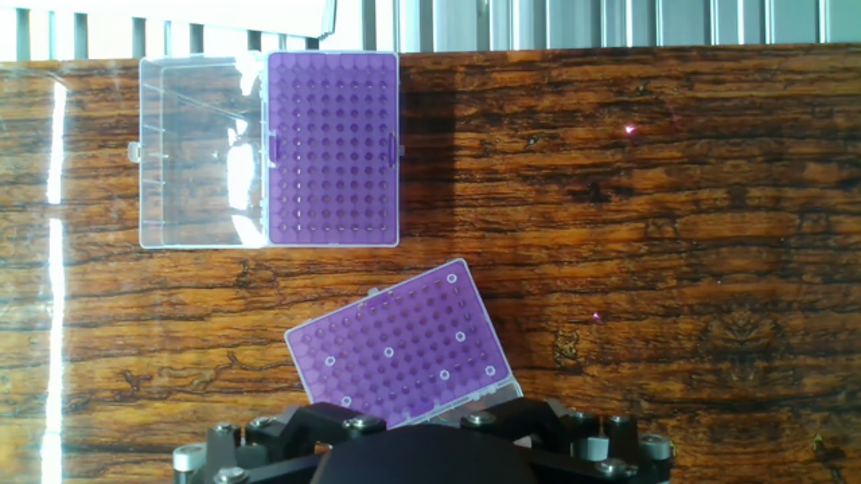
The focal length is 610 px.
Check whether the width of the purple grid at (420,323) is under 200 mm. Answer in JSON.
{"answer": true}
